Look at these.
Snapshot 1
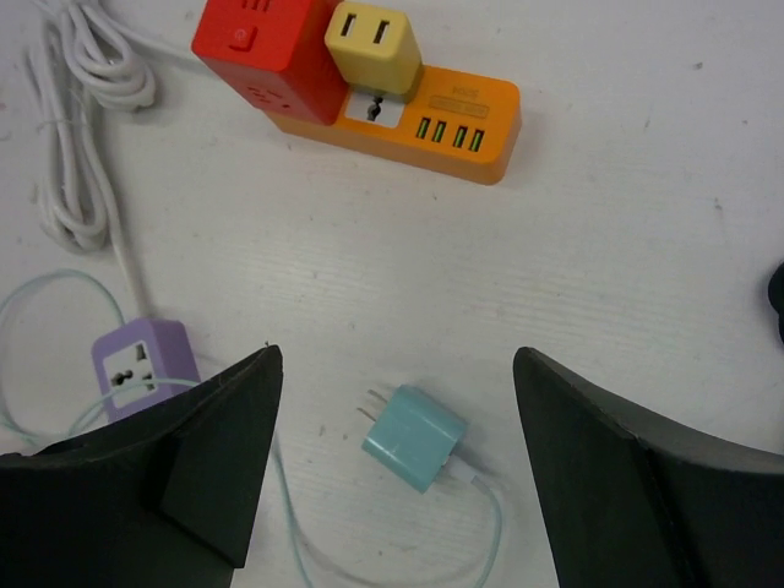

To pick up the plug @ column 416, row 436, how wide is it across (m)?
0.042
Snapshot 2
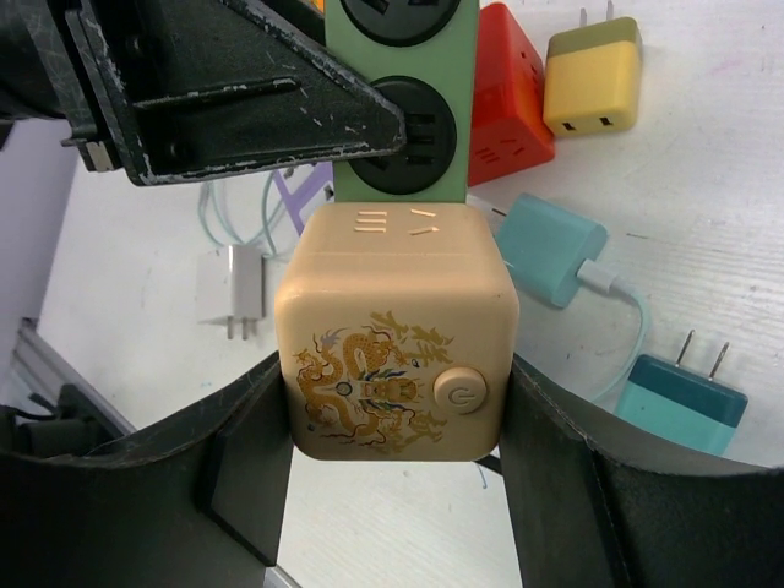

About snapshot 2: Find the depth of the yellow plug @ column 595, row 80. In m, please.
0.221
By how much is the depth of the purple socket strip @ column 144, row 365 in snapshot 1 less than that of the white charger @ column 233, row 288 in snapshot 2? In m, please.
0.064
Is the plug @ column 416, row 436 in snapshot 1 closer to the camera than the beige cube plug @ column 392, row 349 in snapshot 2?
No
